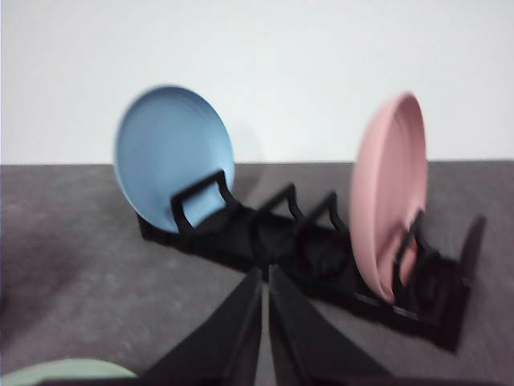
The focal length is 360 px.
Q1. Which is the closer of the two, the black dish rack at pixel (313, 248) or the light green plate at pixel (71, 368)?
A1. the light green plate

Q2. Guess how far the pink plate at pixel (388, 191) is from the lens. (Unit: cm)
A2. roughly 39.0cm

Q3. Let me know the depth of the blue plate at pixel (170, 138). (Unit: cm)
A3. roughly 50.6cm

